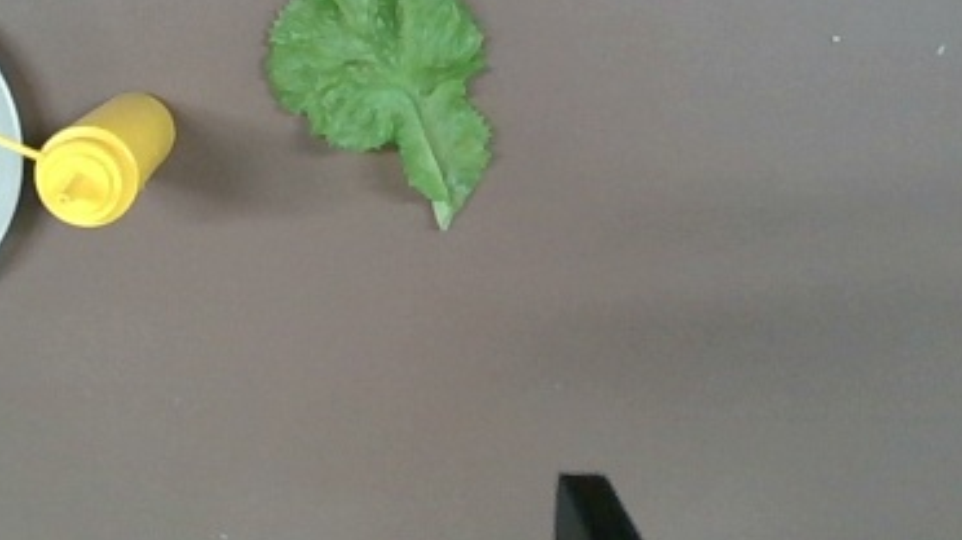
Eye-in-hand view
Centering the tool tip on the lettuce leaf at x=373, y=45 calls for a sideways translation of 4 cm right.
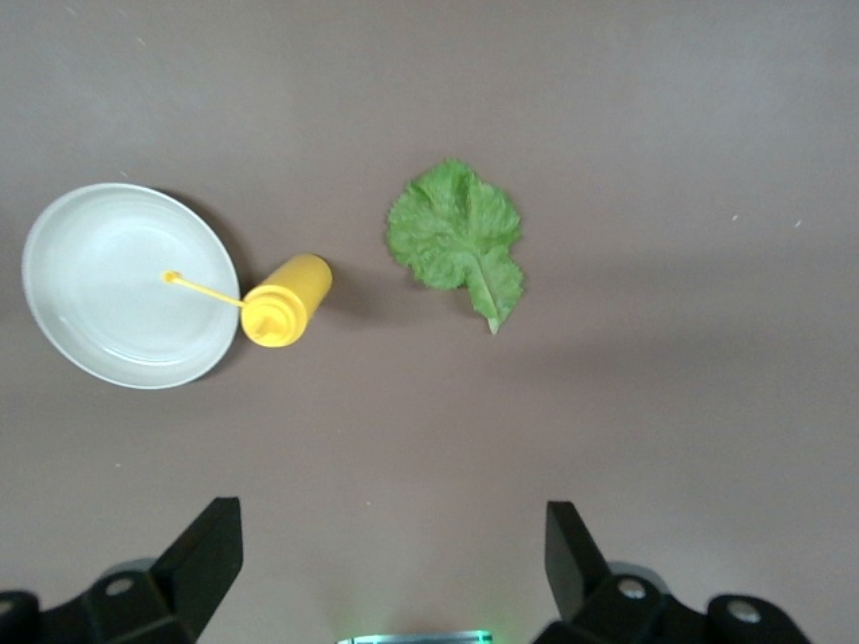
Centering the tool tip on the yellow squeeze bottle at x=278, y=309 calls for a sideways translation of 10 cm left.
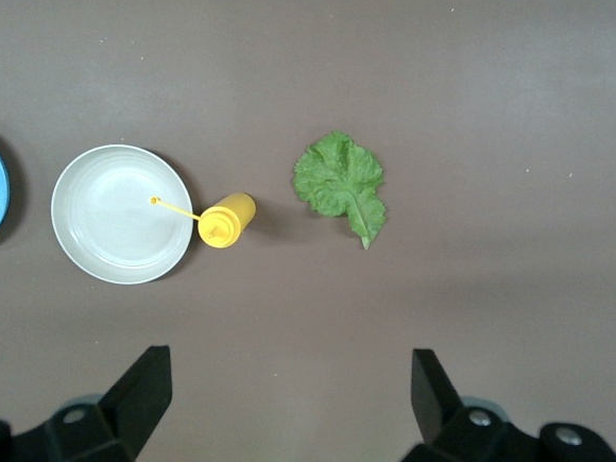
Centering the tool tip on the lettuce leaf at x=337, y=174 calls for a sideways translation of 4 cm right.
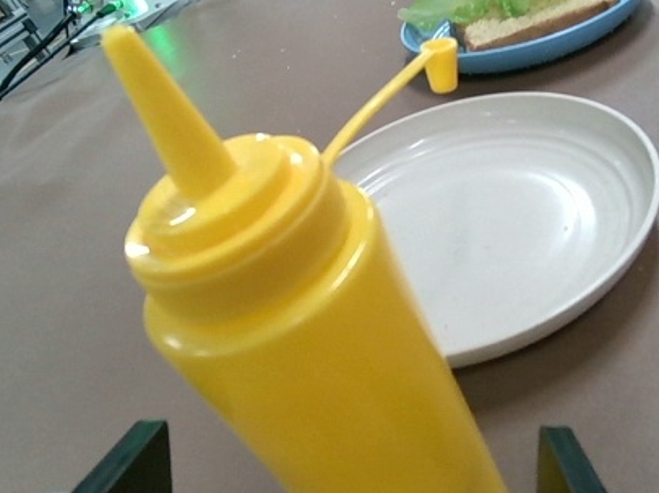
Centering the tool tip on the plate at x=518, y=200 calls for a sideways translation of 7 cm right.
